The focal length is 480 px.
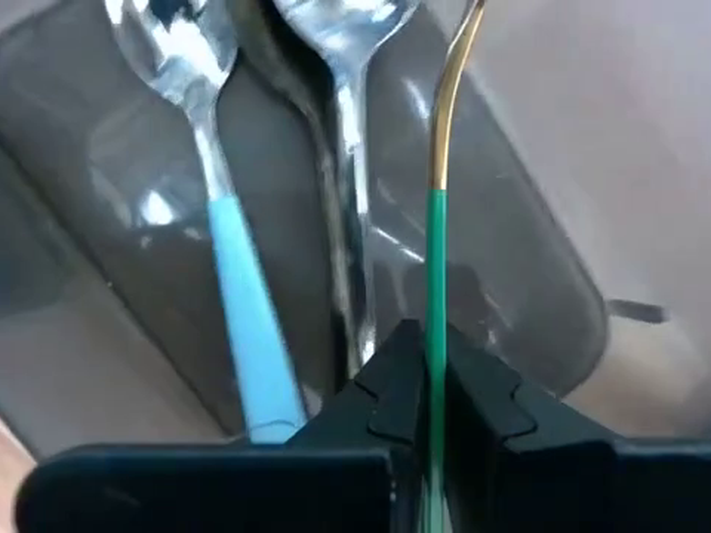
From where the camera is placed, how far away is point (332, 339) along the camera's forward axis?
14.4cm

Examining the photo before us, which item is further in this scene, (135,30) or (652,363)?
(652,363)

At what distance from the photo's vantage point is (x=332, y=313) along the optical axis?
143 millimetres

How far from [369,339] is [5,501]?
0.110 m

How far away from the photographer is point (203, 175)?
136 mm

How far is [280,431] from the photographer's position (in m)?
0.124

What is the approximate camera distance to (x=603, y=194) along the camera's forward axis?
0.513 ft

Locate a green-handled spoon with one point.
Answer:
(436, 222)

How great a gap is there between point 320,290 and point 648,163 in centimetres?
11.8

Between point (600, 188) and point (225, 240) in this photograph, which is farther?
point (600, 188)

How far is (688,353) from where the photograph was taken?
0.164 m

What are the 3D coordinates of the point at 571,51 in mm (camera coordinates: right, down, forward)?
(70, -70, 152)

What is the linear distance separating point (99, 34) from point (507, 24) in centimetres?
11.8

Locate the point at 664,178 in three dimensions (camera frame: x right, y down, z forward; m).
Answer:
(0.106, -0.030, 0.159)

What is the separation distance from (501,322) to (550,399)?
90mm

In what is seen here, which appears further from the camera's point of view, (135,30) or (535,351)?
(535,351)

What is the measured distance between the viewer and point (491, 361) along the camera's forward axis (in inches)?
3.18

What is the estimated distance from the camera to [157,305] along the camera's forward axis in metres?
0.141
